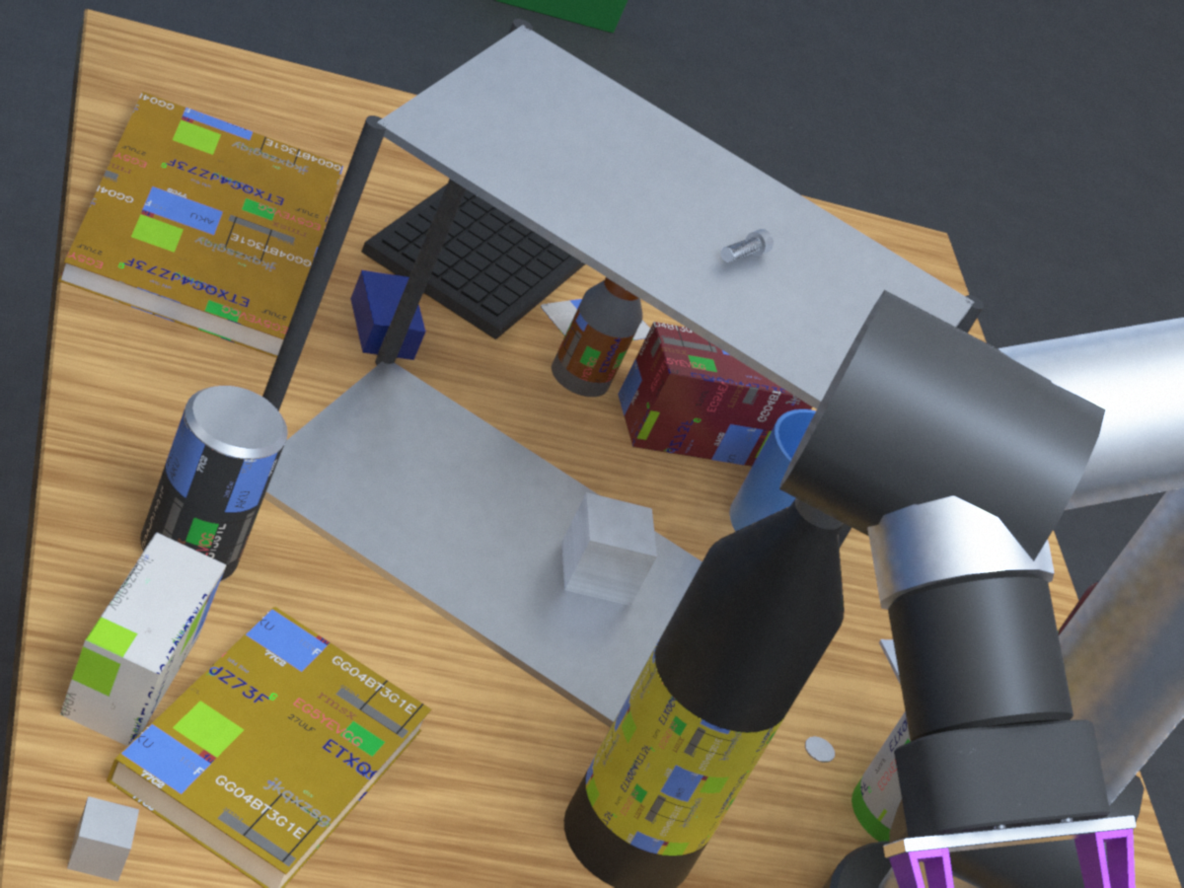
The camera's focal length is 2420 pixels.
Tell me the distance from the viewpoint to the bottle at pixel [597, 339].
Looks like 1.84m.

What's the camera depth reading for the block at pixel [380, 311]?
1.81m, roughly.

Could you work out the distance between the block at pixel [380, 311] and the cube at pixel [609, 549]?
0.28m

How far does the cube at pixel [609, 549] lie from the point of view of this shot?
The depth is 1.66m.

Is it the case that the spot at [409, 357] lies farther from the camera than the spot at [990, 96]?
No.

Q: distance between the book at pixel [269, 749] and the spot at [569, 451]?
0.44m or so.

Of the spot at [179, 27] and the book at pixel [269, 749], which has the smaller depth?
The closer one is the book at pixel [269, 749].

